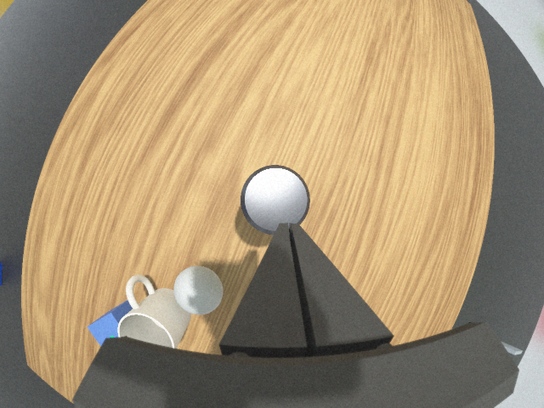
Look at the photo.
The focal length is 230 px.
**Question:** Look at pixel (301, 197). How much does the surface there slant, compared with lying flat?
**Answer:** approx. 0°

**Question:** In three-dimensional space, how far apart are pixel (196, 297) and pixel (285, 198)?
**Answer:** approx. 16.0 centimetres

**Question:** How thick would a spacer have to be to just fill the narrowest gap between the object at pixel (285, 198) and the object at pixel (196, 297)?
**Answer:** approx. 8.3 centimetres

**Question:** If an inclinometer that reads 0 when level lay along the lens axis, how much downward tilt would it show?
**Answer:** approx. 83°

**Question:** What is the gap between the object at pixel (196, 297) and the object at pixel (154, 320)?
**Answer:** approx. 0.6 centimetres

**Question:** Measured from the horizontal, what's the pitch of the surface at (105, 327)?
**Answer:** approx. 0°

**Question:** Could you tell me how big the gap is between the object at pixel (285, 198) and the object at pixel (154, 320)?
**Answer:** approx. 15.6 centimetres

